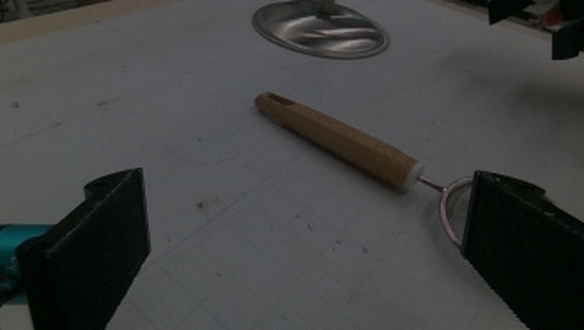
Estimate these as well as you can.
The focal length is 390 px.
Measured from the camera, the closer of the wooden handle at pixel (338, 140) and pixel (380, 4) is the wooden handle at pixel (338, 140).
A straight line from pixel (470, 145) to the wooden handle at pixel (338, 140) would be 0.111 m long.
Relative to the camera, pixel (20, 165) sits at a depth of 0.205 m.
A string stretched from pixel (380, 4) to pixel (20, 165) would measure 0.468 m.
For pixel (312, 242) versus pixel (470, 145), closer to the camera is pixel (312, 242).
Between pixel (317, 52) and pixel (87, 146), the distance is 0.227 m.
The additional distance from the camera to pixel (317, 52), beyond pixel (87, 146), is 0.144 m.
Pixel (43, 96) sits 0.257 m from the camera.
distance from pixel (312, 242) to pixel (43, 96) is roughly 0.213 m
